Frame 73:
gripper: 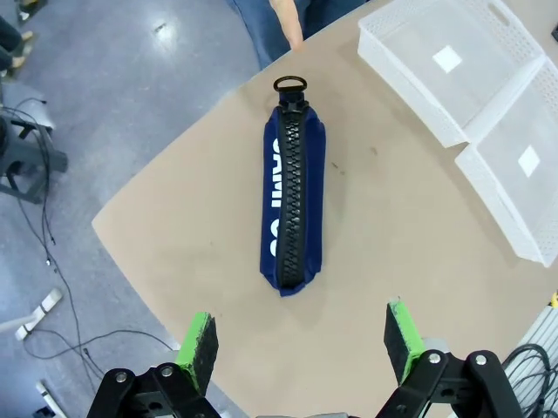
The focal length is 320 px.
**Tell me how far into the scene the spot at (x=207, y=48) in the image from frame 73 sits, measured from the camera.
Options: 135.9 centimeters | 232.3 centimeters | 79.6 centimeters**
135.9 centimeters

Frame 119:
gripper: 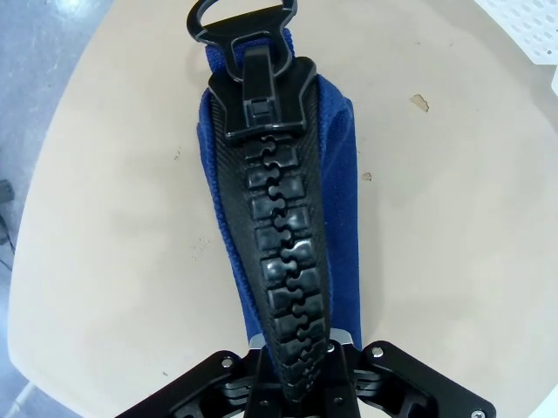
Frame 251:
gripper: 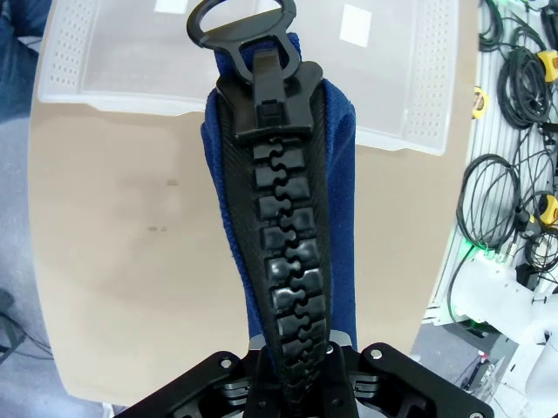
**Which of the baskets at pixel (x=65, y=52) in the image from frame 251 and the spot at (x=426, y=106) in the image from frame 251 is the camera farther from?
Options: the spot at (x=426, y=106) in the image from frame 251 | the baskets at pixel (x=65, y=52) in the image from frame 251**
the spot at (x=426, y=106) in the image from frame 251

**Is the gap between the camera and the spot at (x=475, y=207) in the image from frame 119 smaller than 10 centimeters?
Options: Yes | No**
No

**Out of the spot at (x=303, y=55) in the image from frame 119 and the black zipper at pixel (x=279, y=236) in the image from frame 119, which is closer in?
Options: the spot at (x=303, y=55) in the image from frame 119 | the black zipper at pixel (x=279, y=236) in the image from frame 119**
the black zipper at pixel (x=279, y=236) in the image from frame 119

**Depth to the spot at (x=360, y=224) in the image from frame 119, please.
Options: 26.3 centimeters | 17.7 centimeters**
17.7 centimeters

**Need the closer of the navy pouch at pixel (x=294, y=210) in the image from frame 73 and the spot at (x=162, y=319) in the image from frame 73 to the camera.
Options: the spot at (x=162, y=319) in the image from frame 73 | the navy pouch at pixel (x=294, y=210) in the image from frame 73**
the navy pouch at pixel (x=294, y=210) in the image from frame 73

